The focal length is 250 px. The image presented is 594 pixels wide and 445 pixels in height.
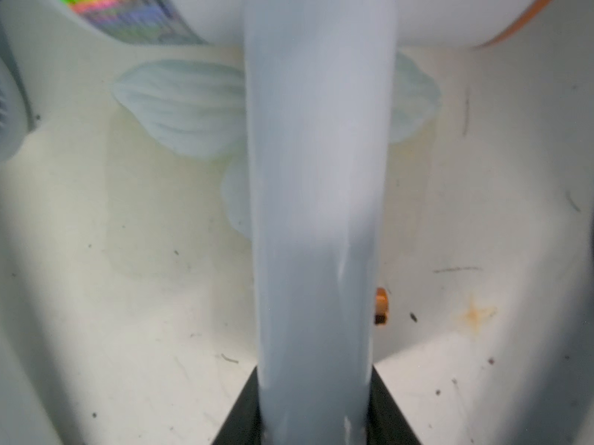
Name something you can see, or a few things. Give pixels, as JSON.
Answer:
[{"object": "white dryer", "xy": [317, 193]}]

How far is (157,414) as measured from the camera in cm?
10.9

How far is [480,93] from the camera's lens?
83mm

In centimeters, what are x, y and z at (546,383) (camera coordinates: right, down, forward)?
(9.5, 5.7, 9.0)

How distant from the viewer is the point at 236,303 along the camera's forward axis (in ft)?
0.333

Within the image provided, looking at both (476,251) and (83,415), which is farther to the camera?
(83,415)

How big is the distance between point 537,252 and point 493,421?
0.211 feet

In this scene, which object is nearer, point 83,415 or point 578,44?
point 578,44

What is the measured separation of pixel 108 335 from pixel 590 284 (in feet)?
0.616

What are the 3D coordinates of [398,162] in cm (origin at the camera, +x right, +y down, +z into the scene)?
(3.6, -1.9, 8.7)

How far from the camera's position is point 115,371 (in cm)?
10.9

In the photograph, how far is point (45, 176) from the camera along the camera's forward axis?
0.338 feet

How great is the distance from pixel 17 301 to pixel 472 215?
186 mm

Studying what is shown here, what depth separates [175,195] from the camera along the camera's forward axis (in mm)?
100

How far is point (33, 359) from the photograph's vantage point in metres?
0.111

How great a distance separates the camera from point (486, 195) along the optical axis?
0.283ft

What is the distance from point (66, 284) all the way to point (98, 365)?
35 millimetres
